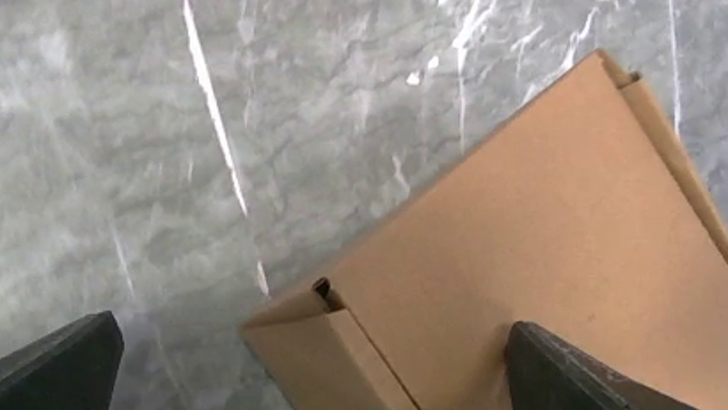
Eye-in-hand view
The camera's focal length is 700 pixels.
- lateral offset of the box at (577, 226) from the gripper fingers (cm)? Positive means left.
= -6.3
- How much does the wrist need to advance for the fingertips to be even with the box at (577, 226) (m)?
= 0.030
